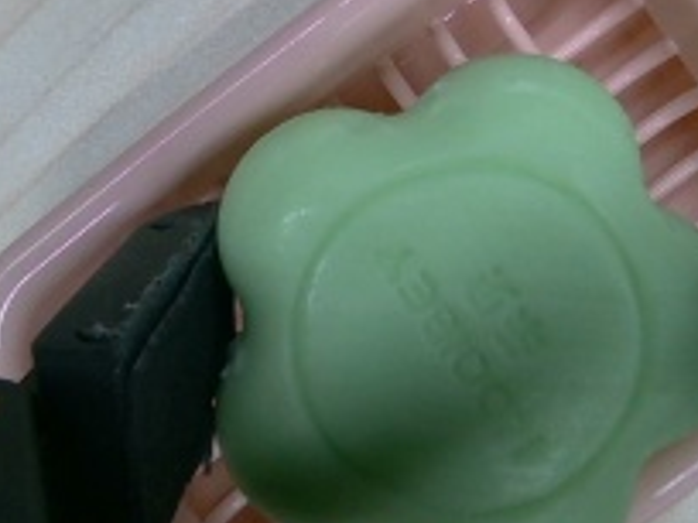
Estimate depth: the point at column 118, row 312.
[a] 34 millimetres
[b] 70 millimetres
[b] 70 millimetres
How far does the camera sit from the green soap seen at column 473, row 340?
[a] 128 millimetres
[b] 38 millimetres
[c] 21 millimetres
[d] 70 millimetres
[d] 70 millimetres
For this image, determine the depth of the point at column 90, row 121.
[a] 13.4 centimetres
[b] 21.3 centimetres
[a] 13.4 centimetres
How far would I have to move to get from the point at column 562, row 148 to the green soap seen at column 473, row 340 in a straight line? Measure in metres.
0.020 metres
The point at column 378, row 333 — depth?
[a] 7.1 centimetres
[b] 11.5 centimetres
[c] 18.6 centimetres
[a] 7.1 centimetres
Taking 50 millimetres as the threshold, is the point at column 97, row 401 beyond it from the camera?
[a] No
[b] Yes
[b] Yes
